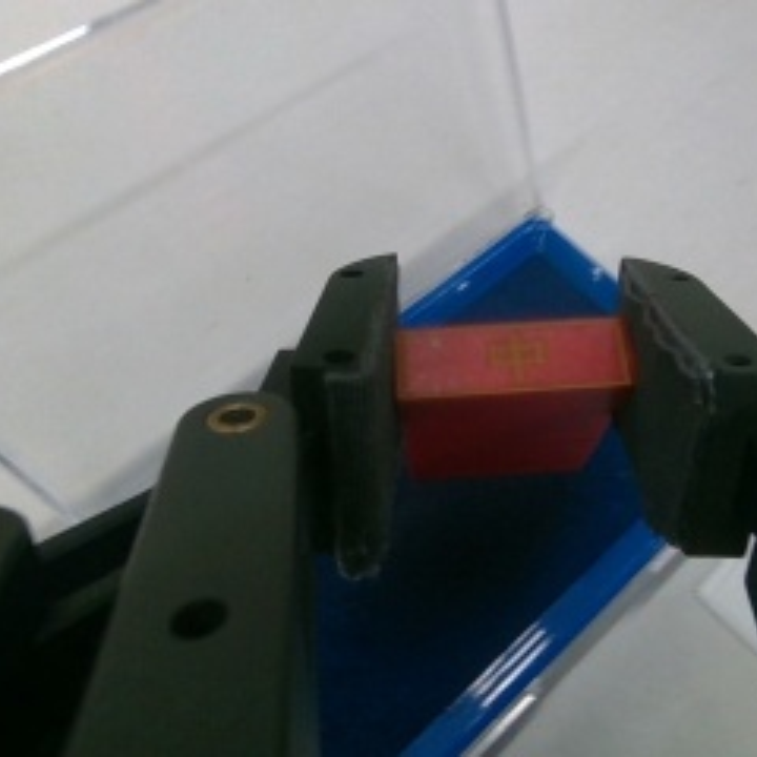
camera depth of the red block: 9.3 cm.
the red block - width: 3.2 cm.
